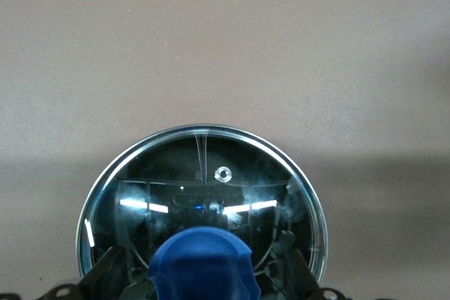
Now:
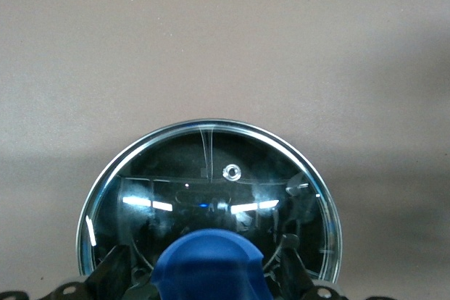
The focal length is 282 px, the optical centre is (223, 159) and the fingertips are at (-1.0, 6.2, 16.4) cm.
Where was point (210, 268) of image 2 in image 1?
[202, 263]
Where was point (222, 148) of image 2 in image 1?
[215, 151]
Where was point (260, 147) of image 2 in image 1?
[250, 150]
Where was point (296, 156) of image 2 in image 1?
[284, 160]
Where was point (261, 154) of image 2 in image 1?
[252, 157]
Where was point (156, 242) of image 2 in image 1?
[152, 241]
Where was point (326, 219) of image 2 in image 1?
[313, 219]
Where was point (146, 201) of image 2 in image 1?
[143, 203]
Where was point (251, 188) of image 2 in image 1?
[242, 189]
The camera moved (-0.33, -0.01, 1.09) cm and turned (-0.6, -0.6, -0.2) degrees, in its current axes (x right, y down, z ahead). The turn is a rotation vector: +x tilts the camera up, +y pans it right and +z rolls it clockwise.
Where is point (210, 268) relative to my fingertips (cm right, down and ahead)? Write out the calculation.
Same point in image 1: (202, 263)
Lens distortion: small
Corrected for the turn = (202, 263) rotated by (0.6, 0.6, 0.2) degrees = (205, 260)
Parallax in y = 260 - 268 = -8 px, too small to triangulate
Depth by eye ≈ 13.3 cm
Right of the camera = (x - centre x) × depth / focal length = (210 - 223) × 13.3 / 282 = -0.6 cm
Down from the camera = (y - centre y) × depth / focal length = (268 - 159) × 13.3 / 282 = 5.1 cm
Offset = (right, down, depth) - fingertips = (-0.6, 5.1, 13.3) - (-1.0, 6.2, 16.4) = (0.4, -1.1, -3.1) cm
Between the fingers? maybe
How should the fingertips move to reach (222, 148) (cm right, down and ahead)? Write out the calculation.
Same point in image 1: (215, 151)
Lens distortion: small
Corrected for the turn = (215, 151) rotated by (0.6, 0.6, 0.2) degrees = (218, 148)
Parallax in x = 218 - 222 = -4 px, too small to triangulate
Depth by eye ≈ 18.6 cm
Right of the camera = (x - centre x) × depth / focal length = (222 - 223) × 18.6 / 282 = -0.1 cm
Down from the camera = (y - centre y) × depth / focal length = (148 - 159) × 18.6 / 282 = -0.7 cm
Offset = (right, down, depth) - fingertips = (-0.1, -0.7, 18.6) - (-1.0, 6.2, 16.4) = (0.9, -6.9, 2.2) cm
Between the fingers? no
